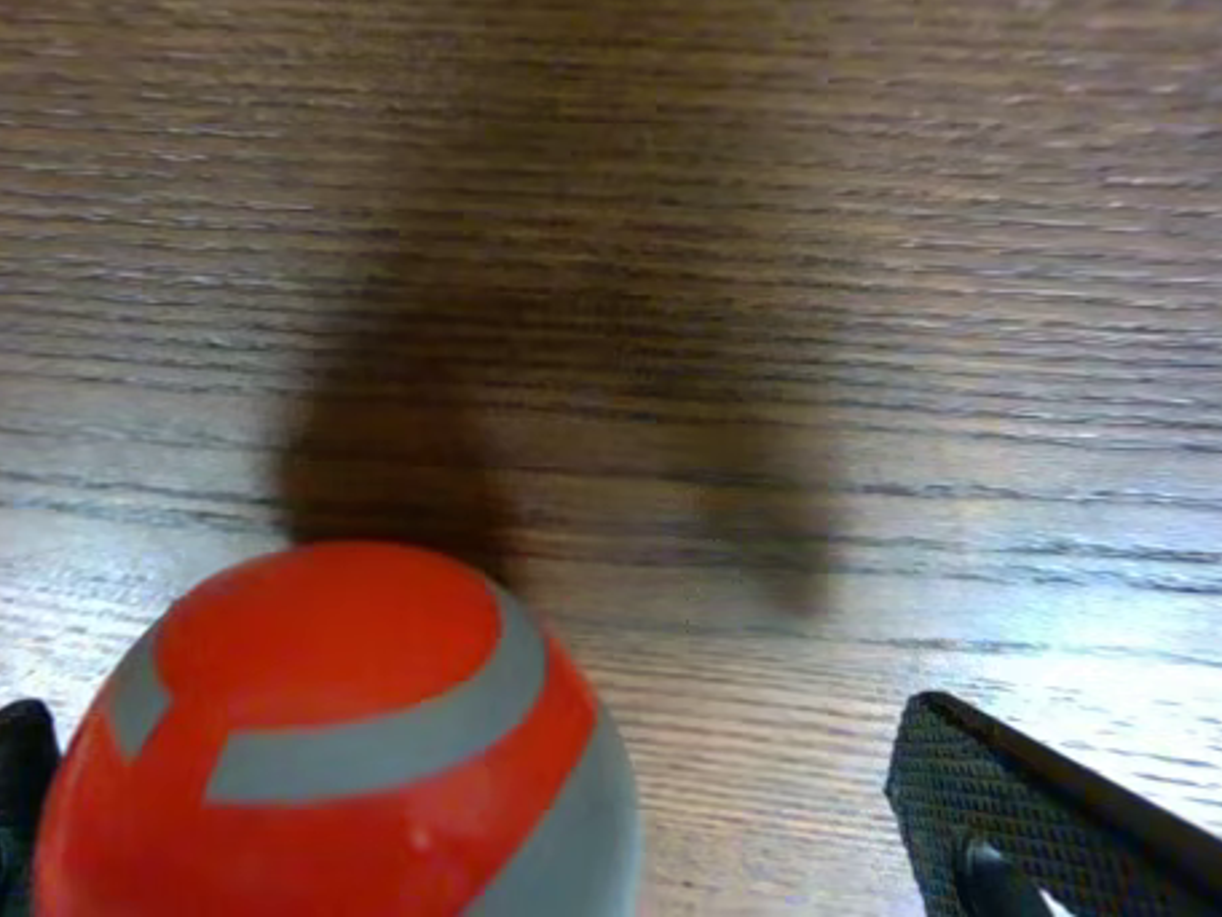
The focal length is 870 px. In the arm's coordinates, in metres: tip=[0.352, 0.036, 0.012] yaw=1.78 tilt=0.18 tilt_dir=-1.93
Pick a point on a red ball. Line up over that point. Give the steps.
Red ball: at (352, 757)
Going straight down, the gripper lands at: (508, 622)
Error right in the image ≈ -0.008 m
Error up in the image ≈ 0.014 m, ignoring height (the point only appears below the landing spot because of the viewpoint)
Image right, in the arm's axes = (cos(yaw), sin(yaw)) = (cos(1.78), sin(1.78)) = (-0.208, 0.978)
Image up, in the arm's axes = (-sin(yaw), cos(yaw)) = (-0.978, -0.208)
Move = error right × image right + error up × image up = -0.008 × (-0.208, 0.978) + 0.014 × (-0.978, -0.208) = (-0.012, -0.011) m
New position = tip + move = (0.352, 0.036) + (-0.012, -0.011) = (0.340, 0.025) m
Distance to move = √((-0.012)² + (-0.011)²) = 0.016 m
Lined up already (within 0.02 m)? 0.016 < 0.02, so yes
